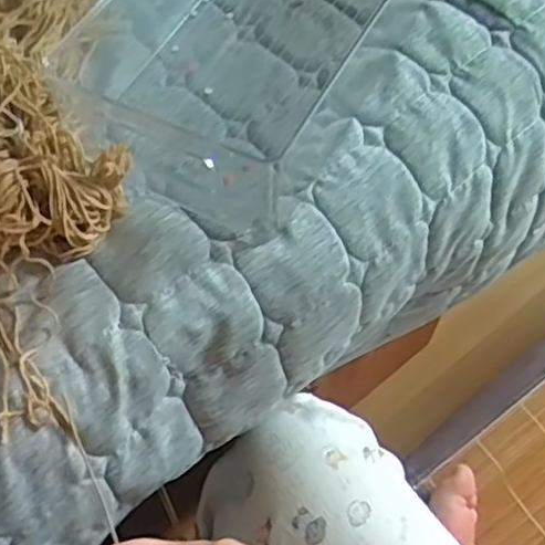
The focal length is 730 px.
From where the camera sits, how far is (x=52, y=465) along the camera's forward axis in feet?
1.248

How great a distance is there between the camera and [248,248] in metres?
0.427

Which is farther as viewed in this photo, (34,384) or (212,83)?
(212,83)

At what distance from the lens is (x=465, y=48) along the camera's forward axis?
1.659 ft

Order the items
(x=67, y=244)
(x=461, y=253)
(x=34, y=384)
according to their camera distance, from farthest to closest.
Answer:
1. (x=461, y=253)
2. (x=67, y=244)
3. (x=34, y=384)

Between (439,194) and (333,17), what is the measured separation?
0.507ft

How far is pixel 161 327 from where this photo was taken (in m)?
0.400

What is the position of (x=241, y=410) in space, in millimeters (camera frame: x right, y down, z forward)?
(-20, 88, 459)

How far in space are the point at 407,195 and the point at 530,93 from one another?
0.124m

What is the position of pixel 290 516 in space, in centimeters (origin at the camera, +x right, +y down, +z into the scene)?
(1.2, 17.0, 50.1)

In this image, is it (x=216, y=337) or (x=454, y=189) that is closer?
(x=216, y=337)

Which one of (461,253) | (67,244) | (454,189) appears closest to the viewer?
(67,244)

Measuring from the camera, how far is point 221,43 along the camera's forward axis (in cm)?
51.2

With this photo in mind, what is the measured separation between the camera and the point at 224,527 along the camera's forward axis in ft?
1.789

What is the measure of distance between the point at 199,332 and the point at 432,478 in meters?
0.367

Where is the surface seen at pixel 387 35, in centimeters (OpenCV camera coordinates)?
(8.0, -16.6, 52.1)

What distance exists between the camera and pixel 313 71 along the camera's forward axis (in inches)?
19.57

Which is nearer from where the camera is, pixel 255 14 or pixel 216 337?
pixel 216 337

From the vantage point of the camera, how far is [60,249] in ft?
1.365

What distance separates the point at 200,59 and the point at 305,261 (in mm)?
172

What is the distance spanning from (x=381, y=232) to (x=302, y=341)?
8.3 cm

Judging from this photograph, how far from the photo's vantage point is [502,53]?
1.673ft

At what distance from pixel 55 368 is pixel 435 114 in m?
0.284
